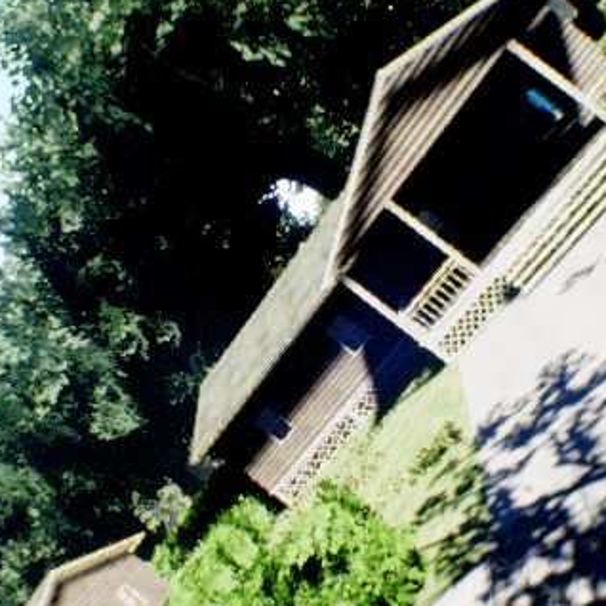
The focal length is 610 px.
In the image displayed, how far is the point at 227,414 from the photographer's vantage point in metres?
24.2

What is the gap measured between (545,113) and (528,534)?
89.7 ft

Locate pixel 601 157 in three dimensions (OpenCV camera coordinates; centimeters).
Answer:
(766, -367, 1656)

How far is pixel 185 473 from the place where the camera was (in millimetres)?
72345

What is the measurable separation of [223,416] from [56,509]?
150ft

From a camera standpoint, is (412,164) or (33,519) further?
(33,519)

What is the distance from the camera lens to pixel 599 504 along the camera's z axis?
6870 millimetres

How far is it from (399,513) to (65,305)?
31.1 metres

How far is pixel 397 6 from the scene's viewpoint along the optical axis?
37008mm

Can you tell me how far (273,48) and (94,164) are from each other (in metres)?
12.4

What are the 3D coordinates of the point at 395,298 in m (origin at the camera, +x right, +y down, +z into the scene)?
(3.44, -0.07, 23.43)

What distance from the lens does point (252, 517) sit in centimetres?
2541

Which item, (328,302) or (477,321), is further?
(328,302)

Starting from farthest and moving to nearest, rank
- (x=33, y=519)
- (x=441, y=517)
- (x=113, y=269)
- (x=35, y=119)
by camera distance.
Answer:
(x=33, y=519), (x=113, y=269), (x=35, y=119), (x=441, y=517)

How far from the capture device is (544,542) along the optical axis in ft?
23.8

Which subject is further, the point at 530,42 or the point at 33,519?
the point at 33,519

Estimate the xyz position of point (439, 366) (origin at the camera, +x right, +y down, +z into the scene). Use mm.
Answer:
(4309, 2133, 19622)

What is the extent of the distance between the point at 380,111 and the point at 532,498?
12285 mm

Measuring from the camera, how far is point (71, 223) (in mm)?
37842

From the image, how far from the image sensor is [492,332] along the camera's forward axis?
16.8 metres

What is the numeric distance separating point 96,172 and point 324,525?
109 feet

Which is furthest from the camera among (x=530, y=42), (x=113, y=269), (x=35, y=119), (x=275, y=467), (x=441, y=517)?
(x=113, y=269)

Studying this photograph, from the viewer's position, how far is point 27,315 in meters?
41.6
